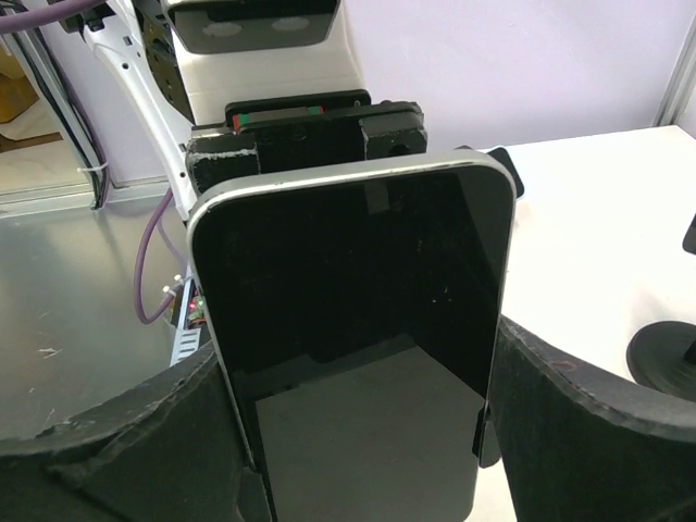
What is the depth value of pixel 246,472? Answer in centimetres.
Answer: 13.0 centimetres
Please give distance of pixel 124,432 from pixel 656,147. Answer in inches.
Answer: 37.3 inches
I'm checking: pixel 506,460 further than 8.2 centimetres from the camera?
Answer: yes
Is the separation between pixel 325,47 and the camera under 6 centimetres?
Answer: no
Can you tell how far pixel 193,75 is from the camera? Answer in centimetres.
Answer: 15.0 centimetres
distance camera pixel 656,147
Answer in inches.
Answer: 31.1 inches
